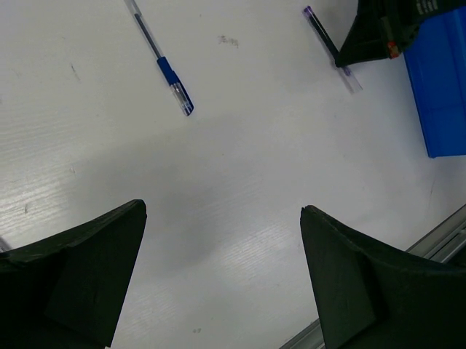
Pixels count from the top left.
Q: Robot, how far forward along the approach axis is the blue pen at 177,87 from your fingertips, in m? Just the number.
A: 0.188
Q: Should the hand be moved left or right to match up with the blue pen at 177,87?
A: left
